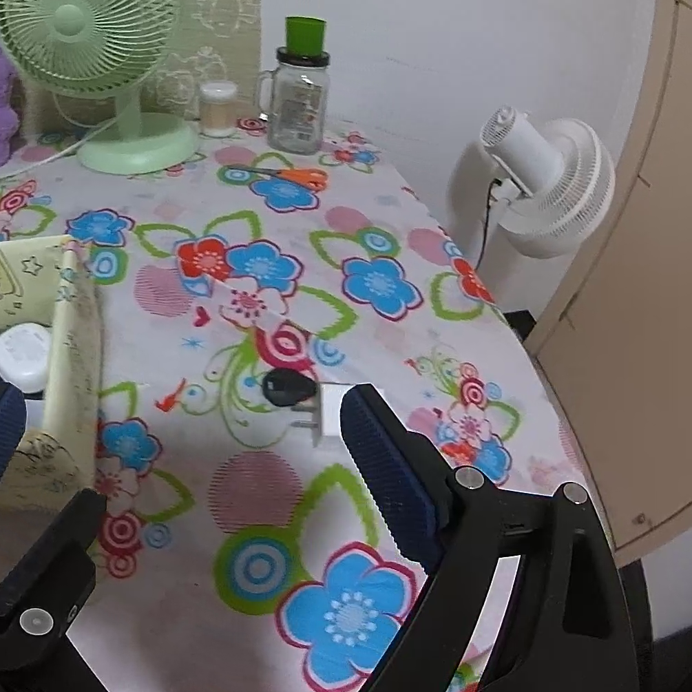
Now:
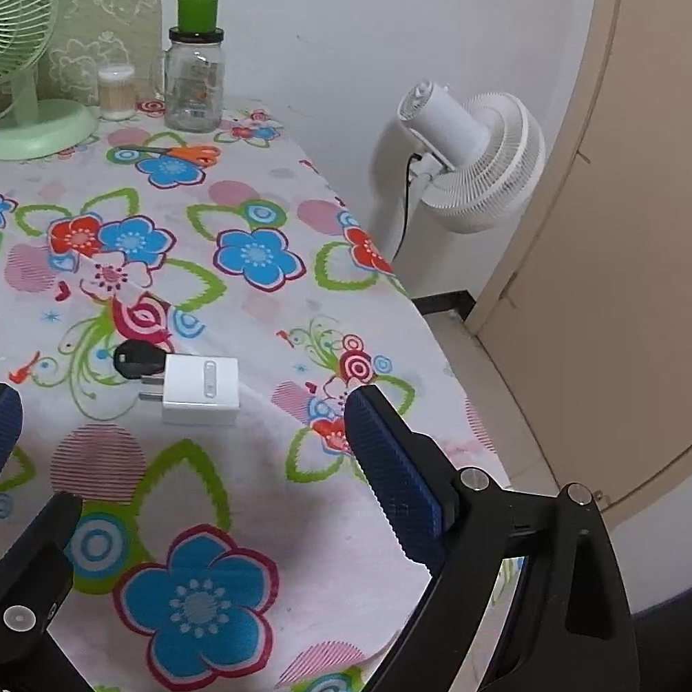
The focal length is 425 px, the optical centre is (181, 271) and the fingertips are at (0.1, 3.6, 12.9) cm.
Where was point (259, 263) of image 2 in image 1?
[382, 292]
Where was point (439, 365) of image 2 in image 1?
[537, 391]
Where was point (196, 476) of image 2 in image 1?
[348, 499]
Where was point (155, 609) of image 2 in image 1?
[312, 623]
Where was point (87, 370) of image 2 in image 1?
[237, 398]
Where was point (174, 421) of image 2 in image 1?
[325, 447]
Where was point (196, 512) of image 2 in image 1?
[348, 532]
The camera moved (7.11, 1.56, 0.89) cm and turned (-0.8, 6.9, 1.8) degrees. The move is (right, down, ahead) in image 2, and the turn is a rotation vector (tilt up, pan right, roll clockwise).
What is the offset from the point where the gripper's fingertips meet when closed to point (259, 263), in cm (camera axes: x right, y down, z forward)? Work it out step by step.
In image 1: (382, 292)
Lens distortion: too large to triangulate
Depth: about 36.2 cm
Right of the camera = (x - centre x) * depth / focal length = (259 - 181) * 36.2 / 425 = 6.6 cm
Down from the camera = (y - centre y) * depth / focal length = (263 - 271) * 36.2 / 425 = -0.7 cm
Offset = (right, down, depth) - fingertips = (6.6, -0.7, 36.2) - (0.1, 3.6, 12.9) = (6.5, -4.3, 23.3) cm
Between the fingers? no
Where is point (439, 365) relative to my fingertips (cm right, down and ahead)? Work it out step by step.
In image 1: (537, 391)
Lens distortion: too large to triangulate
Depth: about 28.1 cm
Right of the camera: about 20.1 cm
Down from the camera: about 7.3 cm
Offset = (right, down, depth) - fingertips = (20.1, 7.3, 28.1) - (0.1, 3.6, 12.9) = (20.0, 3.7, 15.2) cm
Between the fingers? no
